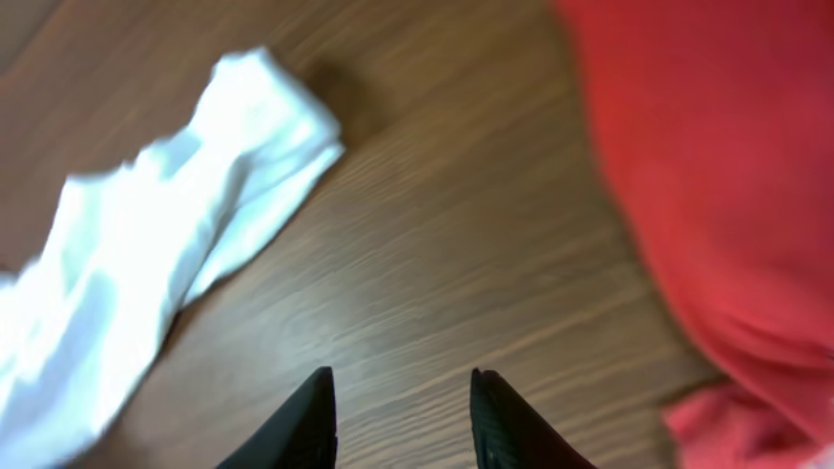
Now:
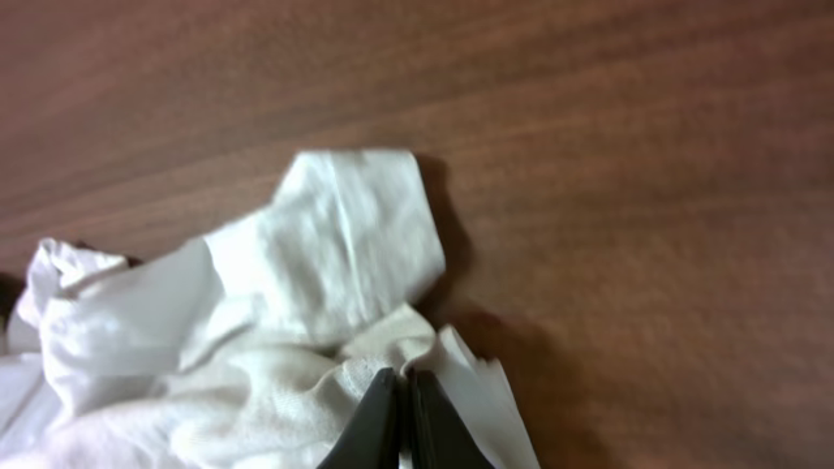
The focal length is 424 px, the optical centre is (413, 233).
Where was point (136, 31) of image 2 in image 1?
[84, 133]
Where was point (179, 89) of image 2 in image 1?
[116, 148]
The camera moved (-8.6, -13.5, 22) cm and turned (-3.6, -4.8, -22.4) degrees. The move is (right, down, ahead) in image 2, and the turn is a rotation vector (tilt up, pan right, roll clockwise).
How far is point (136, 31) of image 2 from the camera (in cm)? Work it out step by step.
Same point in image 1: (84, 133)
Lens distortion: small
With the camera's turn undone = (84, 133) rotated by (3.6, 4.8, 22.4) degrees = (194, 3)
Parallax in x = 194 - 136 = 58 px
Pixels from centre = 194 - 413 = -219 px
Depth = (focal length * move right - pixels from centre * move ahead) / parallax = (424 * (-8.6) - (-219) * 22) / 58 = (-3646.4 - (-4818)) / 58 = 1171.6 / 58 = 20.2 cm
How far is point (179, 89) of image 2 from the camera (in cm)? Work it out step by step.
Same point in image 1: (116, 148)
Lens distortion: small
With the camera's turn undone = (116, 148) rotated by (3.6, 4.8, 22.4) degrees = (217, 27)
Parallax in y = 27 - 89 = -62 px
Pixels from centre = 27 - 233 = -206 px
Depth = (focal length * move down - pixels from centre * move ahead) / parallax = (424 * (-13.5) - (-206) * 22) / (-62) = (-5724 - (-4532)) / (-62) = -1192 / (-62) = 19.2 cm
